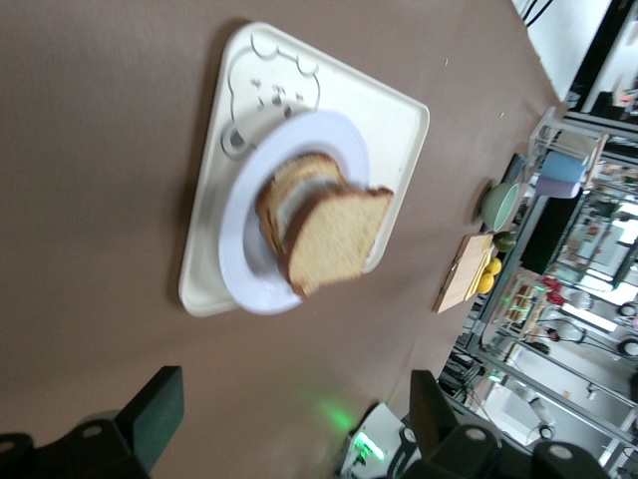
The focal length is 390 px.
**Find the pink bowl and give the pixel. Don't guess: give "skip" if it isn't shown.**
skip

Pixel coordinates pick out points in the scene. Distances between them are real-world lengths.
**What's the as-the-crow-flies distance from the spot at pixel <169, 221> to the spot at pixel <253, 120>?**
11.5 cm.

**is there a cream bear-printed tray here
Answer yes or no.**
Yes.

